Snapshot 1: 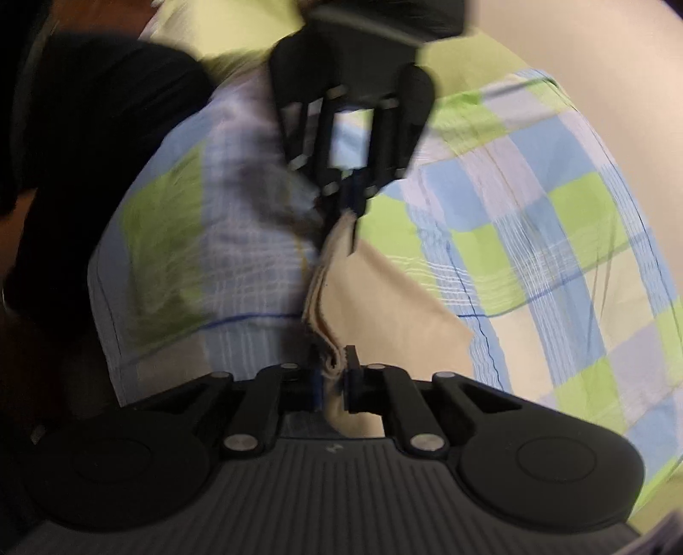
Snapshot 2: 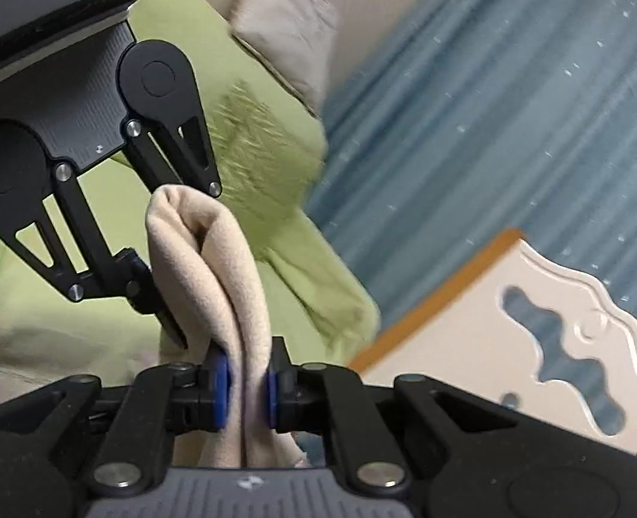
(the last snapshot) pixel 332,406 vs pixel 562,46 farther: Pixel 562,46.
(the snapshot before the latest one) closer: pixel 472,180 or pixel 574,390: Pixel 574,390.
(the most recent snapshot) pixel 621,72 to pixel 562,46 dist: 23.3 cm.
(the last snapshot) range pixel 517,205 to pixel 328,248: 62.6 cm.
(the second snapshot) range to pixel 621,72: 118.1 cm.
